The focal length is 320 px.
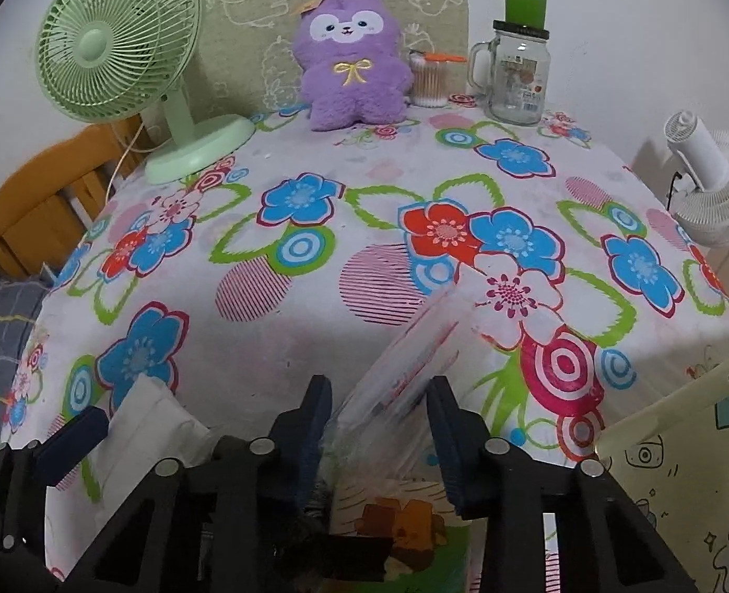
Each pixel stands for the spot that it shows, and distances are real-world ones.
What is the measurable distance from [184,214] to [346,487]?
0.283 m

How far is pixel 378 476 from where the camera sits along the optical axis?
0.354ft

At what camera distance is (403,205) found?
0.238m

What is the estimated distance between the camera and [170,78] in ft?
0.763

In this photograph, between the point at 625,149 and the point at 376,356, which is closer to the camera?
the point at 376,356

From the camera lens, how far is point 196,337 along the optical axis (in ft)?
0.590

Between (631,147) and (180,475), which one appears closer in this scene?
(180,475)

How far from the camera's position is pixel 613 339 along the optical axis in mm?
148

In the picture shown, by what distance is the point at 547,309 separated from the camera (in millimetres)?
167

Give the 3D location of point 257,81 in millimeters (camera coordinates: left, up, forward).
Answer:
(171, 337, 403)

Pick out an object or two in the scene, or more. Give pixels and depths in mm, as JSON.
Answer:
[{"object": "plastic pack", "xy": [408, 365], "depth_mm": 143}]

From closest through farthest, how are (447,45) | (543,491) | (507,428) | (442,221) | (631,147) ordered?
(543,491) → (507,428) → (442,221) → (447,45) → (631,147)

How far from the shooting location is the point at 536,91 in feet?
0.966

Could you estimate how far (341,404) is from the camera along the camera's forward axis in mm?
141

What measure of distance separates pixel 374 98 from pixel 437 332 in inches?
11.71

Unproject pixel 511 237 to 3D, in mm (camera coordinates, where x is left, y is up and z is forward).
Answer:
(-103, 42, 207)

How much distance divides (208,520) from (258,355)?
0.108 meters

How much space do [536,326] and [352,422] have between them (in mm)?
112
